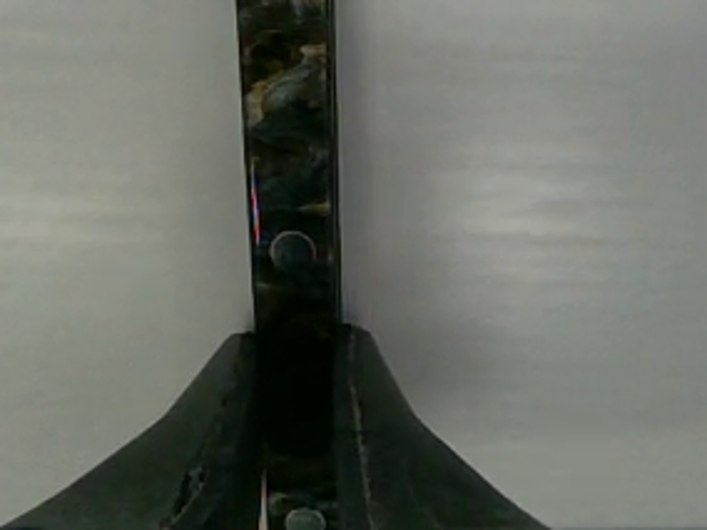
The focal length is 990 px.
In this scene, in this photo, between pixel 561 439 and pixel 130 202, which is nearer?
pixel 130 202

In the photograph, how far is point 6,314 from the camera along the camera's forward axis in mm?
150

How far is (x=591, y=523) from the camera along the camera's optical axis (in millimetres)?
172

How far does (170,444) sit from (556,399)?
0.263 feet

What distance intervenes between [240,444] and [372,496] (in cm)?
2.2

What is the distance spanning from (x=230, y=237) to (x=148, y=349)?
23 mm

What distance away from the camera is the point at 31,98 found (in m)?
0.136

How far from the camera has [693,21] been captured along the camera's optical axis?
135mm

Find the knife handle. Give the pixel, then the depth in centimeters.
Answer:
(287, 95), 13.1 centimeters

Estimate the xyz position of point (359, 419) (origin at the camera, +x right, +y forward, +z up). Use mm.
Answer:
(1, 106, -16)

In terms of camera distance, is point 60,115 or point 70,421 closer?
point 60,115

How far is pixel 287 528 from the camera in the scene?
0.493 ft

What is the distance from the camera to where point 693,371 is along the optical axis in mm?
160

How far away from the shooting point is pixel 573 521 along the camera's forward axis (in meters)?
0.171

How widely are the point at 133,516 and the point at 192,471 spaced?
0.038 ft

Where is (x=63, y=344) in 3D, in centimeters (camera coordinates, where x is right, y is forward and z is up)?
(-4.5, 15.2, -1.2)

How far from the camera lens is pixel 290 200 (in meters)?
0.136
